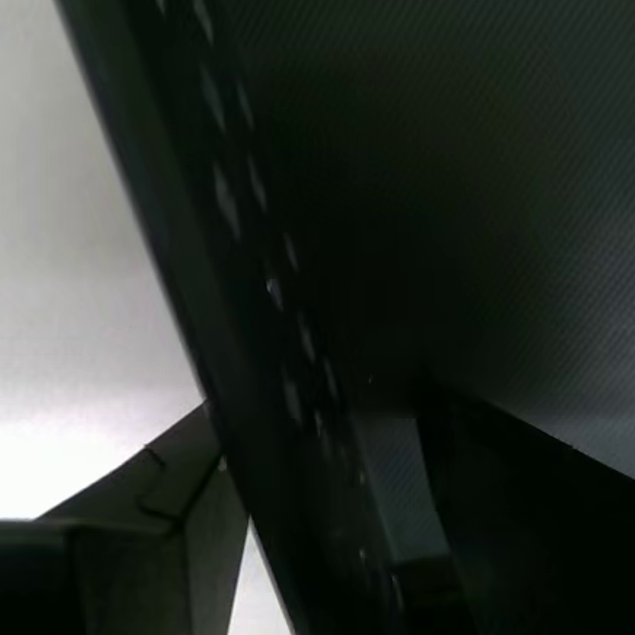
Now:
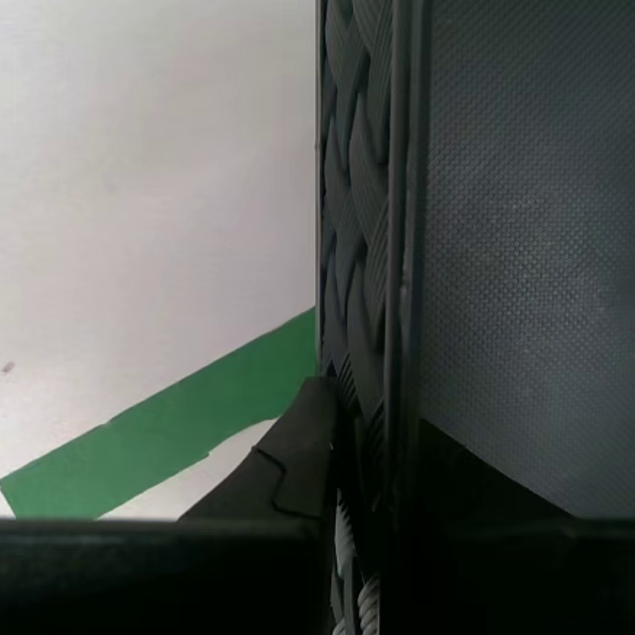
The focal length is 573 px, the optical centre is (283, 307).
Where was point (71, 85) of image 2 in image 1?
out of view
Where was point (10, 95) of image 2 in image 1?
out of view
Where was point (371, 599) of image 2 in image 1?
on the gripper
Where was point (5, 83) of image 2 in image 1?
out of view
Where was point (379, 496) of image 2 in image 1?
on the gripper
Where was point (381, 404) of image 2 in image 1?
on the gripper
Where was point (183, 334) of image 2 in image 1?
out of view
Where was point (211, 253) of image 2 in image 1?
out of view
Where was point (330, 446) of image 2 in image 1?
on the gripper
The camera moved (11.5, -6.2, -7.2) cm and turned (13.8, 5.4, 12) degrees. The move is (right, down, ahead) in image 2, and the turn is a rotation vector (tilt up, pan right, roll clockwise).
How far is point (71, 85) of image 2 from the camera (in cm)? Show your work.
In image 1: out of view, so can't triangulate
Depth by eye ≈ 18.0 cm
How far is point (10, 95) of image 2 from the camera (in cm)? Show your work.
In image 1: out of view, so can't triangulate
Depth by eye ≈ 17.9 cm
